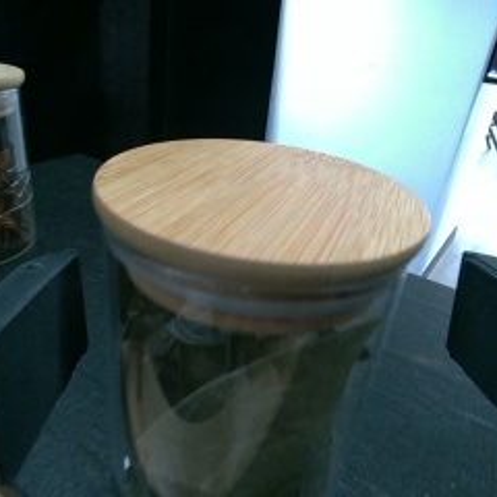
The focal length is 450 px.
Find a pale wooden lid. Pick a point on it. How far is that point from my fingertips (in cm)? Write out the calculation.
Where the fingertips would meet: pixel (262, 274), depth ≈ 11.2 cm
Pale wooden lid: pixel (253, 212), depth ≈ 8.2 cm
Forward = object depth - fingertip depth = 8.2 - 11.2 = -3.0 cm
Right of the fingertips ≈ -0.4 cm
Down from the fingertips ≈ -1.3 cm
Distance = √(forward² + right² + down²) = √((-3.0)² + (-0.4)² + (-1.3)²) = 3.3 cm
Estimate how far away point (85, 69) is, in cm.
136.4
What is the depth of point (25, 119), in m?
1.251
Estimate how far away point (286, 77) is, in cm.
166.1
